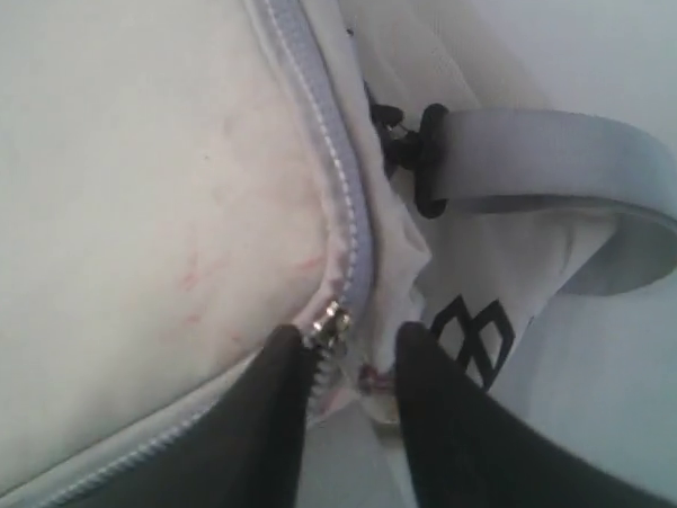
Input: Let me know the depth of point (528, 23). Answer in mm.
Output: 305 mm
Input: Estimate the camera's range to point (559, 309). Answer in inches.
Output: 10.2 in
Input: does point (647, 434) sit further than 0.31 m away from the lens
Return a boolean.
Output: False
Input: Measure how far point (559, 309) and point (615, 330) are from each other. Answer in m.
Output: 0.024 m
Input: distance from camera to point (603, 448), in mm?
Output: 238 mm
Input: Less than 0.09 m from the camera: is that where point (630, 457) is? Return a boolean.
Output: False
